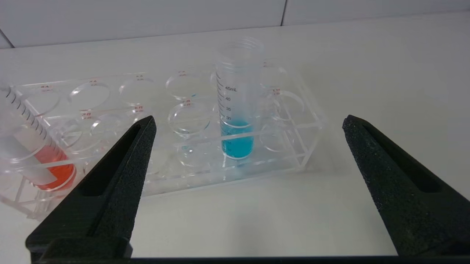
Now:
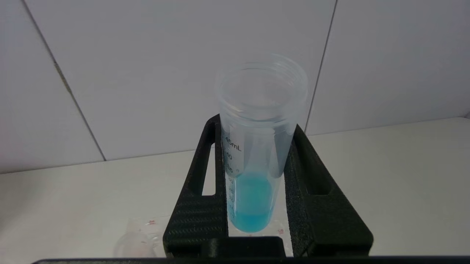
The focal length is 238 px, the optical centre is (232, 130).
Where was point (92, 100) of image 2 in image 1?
out of view
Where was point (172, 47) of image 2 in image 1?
out of view
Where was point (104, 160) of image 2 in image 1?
[12, 47]
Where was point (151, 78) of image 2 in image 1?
out of view
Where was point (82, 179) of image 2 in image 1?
out of view
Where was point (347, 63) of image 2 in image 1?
out of view
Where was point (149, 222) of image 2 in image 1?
[71, 112]
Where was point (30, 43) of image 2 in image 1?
out of view
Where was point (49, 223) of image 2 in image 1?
out of view
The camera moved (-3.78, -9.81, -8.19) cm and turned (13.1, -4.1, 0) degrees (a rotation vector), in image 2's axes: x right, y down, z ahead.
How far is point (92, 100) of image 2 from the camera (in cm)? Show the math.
In image 1: out of view, so can't triangulate
Depth ≈ 36.5 cm
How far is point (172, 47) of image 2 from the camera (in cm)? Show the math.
In image 1: out of view, so can't triangulate
Depth ≈ 33.4 cm
